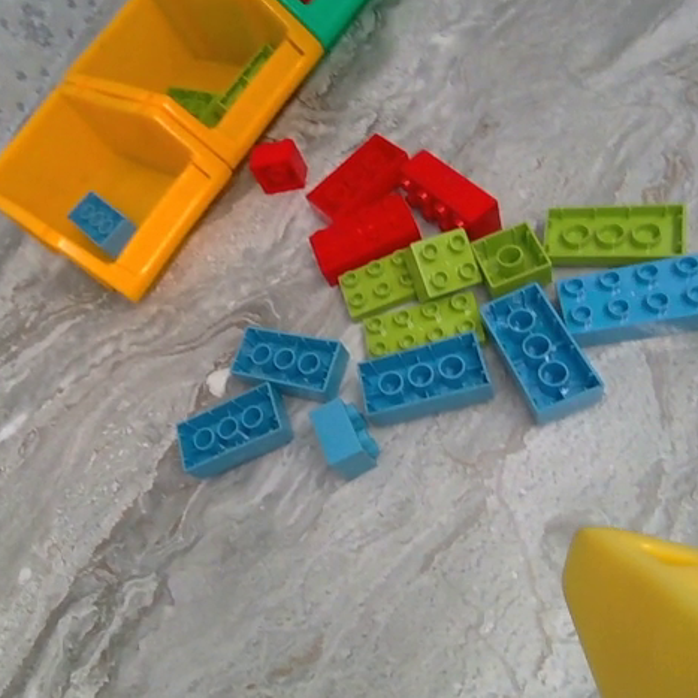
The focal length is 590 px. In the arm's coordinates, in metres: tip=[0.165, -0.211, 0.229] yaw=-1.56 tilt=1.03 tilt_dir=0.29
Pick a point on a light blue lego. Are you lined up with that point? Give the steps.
Light blue lego: at (301, 365)
Going straight down, the gripper lands at: (474, 635)
Gap right in the image ≈ -0.068 m
Gap up in the image ≈ 0.140 m
Image right, in the arm's axes = (cos(yaw), sin(yaw)) = (cos(-1.56), sin(-1.56)) = (0.011, -1.000)
Image up, in the arm's axes = (-sin(yaw), cos(yaw)) = (1.000, 0.011)
Move = gap right × image right + gap up × image up = -0.068 × (0.011, -1.000) + 0.140 × (1.000, 0.011) = (0.139, 0.070) m
Goal = tip + move = (0.165, -0.211) + (0.139, 0.070) = (0.304, -0.141) m
Distance to move = √(0.139² + 0.070²) = 0.156 m
Lined up (within 0.02 m)? 0.156 ≥ 0.02, so no
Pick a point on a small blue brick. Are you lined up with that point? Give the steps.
Small blue brick: at (437, 377)
Going straight down, the gripper lands at: (474, 635)
Gap right in the image ≈ 0.004 m
Gap up in the image ≈ 0.121 m
Image right, in the arm's axes = (cos(yaw), sin(yaw)) = (cos(-1.56), sin(-1.56)) = (0.011, -1.000)
Image up, in the arm's axes = (-sin(yaw), cos(yaw)) = (1.000, 0.011)
Move = gap right × image right + gap up × image up = 0.004 × (0.011, -1.000) + 0.121 × (1.000, 0.011) = (0.121, -0.003) m
Goal = tip + move = (0.165, -0.211) + (0.121, -0.003) = (0.286, -0.214) m
Distance to move = √(0.121² + (-0.003)²) = 0.121 m
Lined up (within 0.02 m)? 0.121 ≥ 0.02, so no
